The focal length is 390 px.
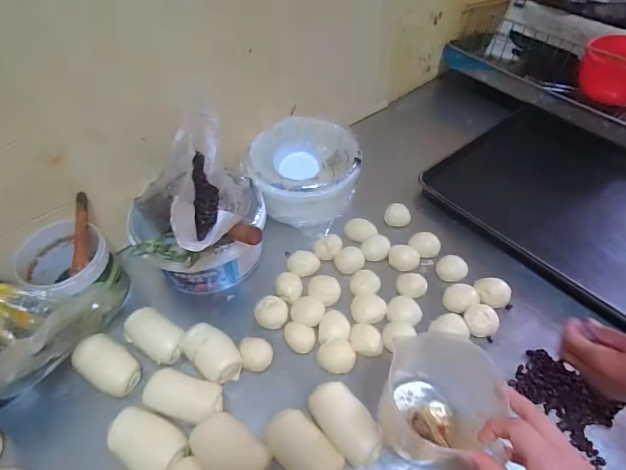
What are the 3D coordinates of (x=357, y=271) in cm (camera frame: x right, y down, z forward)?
(7.5, 6.0, 65.4)

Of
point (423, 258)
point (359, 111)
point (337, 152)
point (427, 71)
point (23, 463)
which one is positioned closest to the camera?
point (23, 463)

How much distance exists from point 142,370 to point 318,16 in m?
0.654

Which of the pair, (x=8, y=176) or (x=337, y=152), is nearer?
(x=8, y=176)

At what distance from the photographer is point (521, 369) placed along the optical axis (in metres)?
0.536

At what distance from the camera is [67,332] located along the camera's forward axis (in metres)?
0.507

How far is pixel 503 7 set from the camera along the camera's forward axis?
1040 millimetres

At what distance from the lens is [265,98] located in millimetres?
716

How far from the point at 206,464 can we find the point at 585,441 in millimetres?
455

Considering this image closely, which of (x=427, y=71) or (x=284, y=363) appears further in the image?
(x=427, y=71)

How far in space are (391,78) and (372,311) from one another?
2.008 feet

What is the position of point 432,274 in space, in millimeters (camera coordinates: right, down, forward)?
(196, 65, 642)

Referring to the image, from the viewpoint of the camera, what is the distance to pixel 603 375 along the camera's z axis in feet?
1.428

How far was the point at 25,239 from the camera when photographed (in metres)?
0.551

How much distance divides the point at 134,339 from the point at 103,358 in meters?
0.056

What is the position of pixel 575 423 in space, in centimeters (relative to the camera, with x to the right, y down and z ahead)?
(32.7, 23.5, 48.7)

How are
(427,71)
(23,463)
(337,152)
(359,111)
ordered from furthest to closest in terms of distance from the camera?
1. (427,71)
2. (359,111)
3. (337,152)
4. (23,463)

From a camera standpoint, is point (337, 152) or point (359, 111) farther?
point (359, 111)

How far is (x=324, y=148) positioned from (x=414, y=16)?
0.382 m

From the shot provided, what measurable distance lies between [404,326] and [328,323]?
4.34 inches

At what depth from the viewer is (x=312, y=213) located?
2.266 feet

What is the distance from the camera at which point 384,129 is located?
2.972 feet

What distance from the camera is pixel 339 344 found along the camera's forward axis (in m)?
0.555
